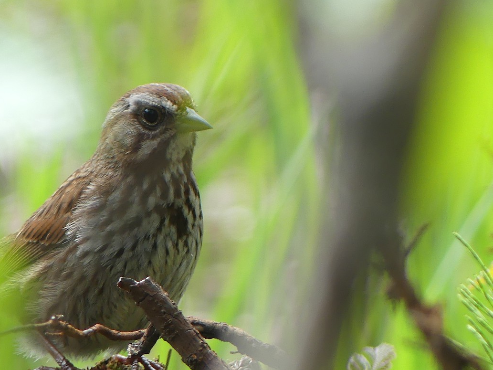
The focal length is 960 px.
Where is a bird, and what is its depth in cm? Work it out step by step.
Position in the image: (111, 225)
Edges: (31, 355), (189, 94)
Apparent size = √((189 - 31)² + (355 - 94)²) = 305 px
Physical size ≈ 11.0 cm
Depth = focal length × physical size / apparent size = 960 × 11.0 / 305 = 34.6 cm
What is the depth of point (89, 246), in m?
0.337
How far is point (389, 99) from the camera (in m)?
0.148
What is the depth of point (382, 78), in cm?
14.8
